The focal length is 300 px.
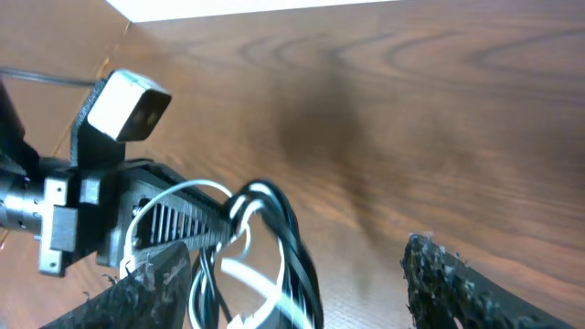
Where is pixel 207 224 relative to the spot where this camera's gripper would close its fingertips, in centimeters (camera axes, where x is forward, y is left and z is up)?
(10.9, 5.7, -0.7)

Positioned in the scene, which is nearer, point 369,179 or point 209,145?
point 369,179

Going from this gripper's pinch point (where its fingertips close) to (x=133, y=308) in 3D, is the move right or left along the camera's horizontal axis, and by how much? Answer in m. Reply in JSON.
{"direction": "left", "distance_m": 0.032}

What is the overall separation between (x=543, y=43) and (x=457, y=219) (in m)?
0.23

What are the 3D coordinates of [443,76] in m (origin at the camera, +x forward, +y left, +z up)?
(0.374, -0.196, 0.110)

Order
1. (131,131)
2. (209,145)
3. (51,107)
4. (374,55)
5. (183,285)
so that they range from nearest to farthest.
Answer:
(183,285)
(131,131)
(374,55)
(209,145)
(51,107)

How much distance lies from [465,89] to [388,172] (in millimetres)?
136

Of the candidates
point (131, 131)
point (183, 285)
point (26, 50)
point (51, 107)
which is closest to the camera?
point (183, 285)

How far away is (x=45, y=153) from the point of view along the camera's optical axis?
0.78m

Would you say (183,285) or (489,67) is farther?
(489,67)

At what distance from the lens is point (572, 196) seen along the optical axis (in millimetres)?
276

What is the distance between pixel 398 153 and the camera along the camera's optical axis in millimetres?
366

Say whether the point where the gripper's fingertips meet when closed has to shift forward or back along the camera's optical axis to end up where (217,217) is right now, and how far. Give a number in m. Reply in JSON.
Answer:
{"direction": "forward", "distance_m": 0.111}

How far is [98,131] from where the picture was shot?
19.7 centimetres

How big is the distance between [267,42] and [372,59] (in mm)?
218

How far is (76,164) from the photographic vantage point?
189 millimetres

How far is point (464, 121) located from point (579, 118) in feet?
0.33

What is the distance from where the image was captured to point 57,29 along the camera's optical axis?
0.74 metres

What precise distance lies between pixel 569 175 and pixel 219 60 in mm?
566

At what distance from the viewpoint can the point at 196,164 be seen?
0.53 metres

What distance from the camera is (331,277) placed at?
1.148 feet

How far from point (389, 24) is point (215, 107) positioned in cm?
32.9

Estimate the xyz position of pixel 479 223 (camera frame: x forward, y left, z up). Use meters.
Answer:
(0.301, -0.194, -0.062)

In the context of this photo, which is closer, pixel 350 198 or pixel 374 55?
pixel 350 198

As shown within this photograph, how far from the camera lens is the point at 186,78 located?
637 mm

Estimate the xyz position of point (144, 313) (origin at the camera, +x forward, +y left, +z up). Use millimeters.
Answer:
(66, 32, -34)

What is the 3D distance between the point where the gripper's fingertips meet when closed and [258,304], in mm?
323
